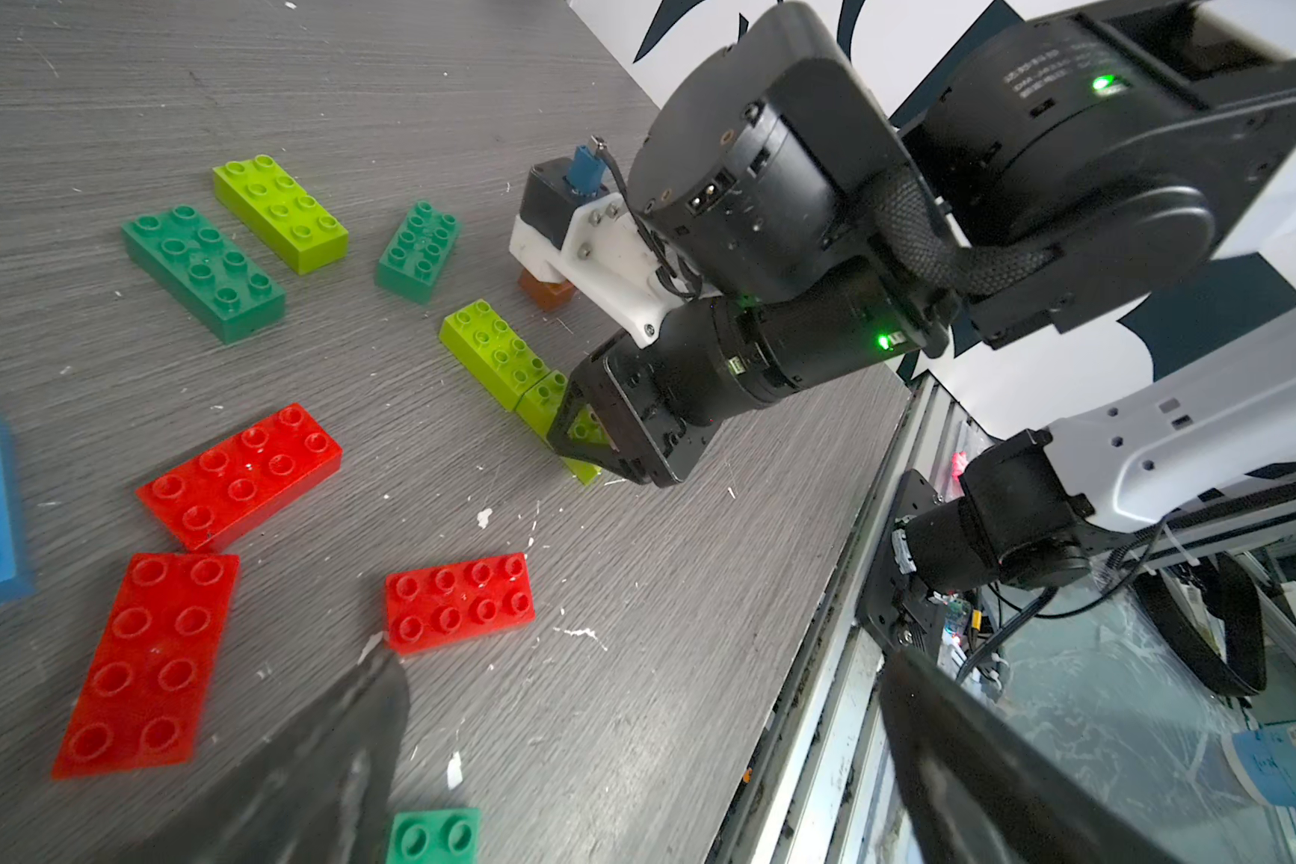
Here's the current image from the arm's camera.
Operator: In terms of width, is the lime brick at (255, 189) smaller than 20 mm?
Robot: no
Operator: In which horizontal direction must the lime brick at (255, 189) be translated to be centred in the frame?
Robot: right
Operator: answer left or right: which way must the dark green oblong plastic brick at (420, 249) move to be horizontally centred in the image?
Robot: right
